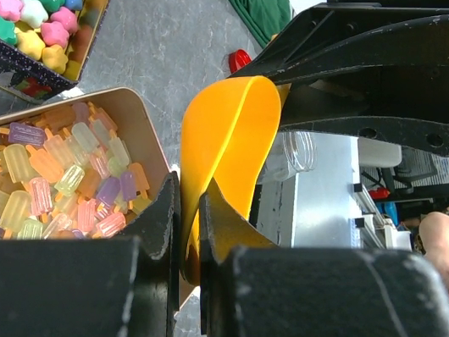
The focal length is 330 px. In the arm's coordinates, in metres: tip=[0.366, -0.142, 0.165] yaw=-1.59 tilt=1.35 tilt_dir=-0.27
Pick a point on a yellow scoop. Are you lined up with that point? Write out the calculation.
Yellow scoop: pixel (230, 121)
Spot straight below the gripper: (41, 211)
Gap right in the picture ≈ -0.004 m
Gap up in the picture ≈ 0.021 m
Picture right, in the arm's axes = (cos(yaw), sin(yaw)) = (cos(-1.59), sin(-1.59)) = (-0.019, -1.000)
Picture up, in the arm's axes = (-sin(yaw), cos(yaw)) = (1.000, -0.019)
Move = gap right × picture right + gap up × picture up = -0.004 × (-0.019, -1.000) + 0.021 × (1.000, -0.019) = (0.021, 0.004) m
Goal = tip + move = (0.366, -0.142) + (0.021, 0.004) = (0.387, -0.138) m
Distance to move = √(0.021² + 0.004²) = 0.021 m
Lined up (within 0.02 m)? 0.021 ≥ 0.02, so no
